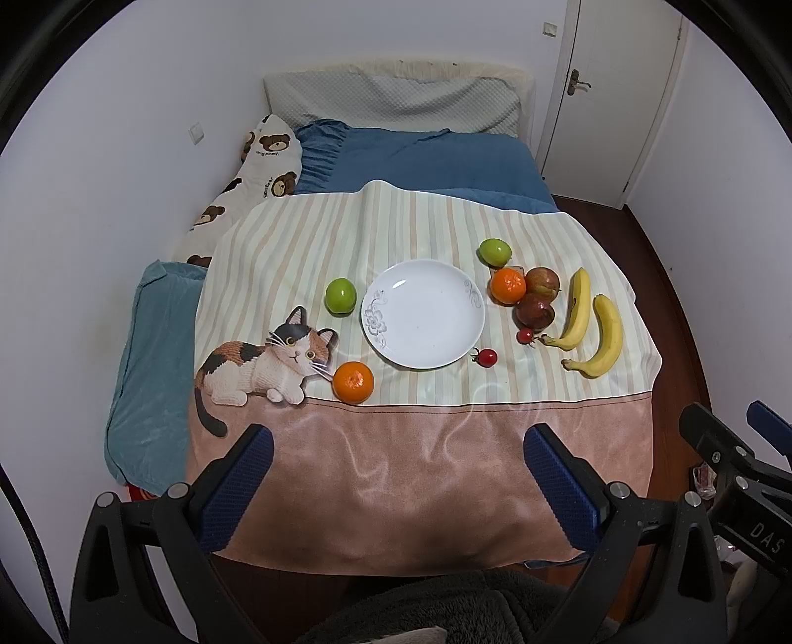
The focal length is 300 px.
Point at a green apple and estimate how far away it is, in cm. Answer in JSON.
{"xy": [340, 296], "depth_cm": 45.3}
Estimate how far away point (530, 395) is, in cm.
40.6
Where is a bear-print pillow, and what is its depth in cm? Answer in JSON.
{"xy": [263, 164], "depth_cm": 107.2}
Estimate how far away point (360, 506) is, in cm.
33.5
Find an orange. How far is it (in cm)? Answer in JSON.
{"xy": [353, 382], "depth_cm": 39.9}
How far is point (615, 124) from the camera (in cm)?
114.6
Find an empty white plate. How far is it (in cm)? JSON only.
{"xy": [423, 315], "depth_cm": 48.4}
